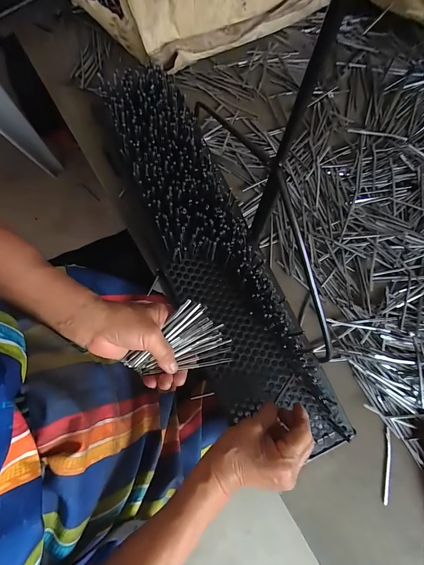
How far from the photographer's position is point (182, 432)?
44.8cm

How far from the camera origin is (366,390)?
1.511 feet

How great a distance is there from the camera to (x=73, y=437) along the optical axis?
0.871 ft

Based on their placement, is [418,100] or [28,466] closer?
[28,466]

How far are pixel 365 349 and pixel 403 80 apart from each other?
0.54 meters

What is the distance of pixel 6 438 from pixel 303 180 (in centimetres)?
53.2

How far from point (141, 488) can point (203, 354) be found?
0.20m

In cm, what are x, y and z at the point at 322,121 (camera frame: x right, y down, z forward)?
(20.8, -30.5, 54.7)

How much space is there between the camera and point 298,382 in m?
0.39

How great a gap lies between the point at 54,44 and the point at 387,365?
912 mm

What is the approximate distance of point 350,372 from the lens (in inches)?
18.44

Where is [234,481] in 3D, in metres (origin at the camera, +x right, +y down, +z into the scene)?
(0.024, 0.211, 0.308)

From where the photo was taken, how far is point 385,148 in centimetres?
54.1

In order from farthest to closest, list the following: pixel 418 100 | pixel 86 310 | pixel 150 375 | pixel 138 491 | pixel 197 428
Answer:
pixel 418 100, pixel 197 428, pixel 138 491, pixel 150 375, pixel 86 310

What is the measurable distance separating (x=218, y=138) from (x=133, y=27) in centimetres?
24.6

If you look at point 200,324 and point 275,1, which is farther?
point 275,1

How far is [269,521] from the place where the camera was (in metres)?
0.89

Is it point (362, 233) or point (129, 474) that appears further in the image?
point (362, 233)

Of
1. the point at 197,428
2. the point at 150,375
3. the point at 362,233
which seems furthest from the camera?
the point at 362,233

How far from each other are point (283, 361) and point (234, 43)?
1.959ft

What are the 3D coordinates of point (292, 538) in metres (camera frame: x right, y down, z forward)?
(0.241, 0.769, 0.870)

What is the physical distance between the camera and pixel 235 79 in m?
0.57

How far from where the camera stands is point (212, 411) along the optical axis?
1.590 ft
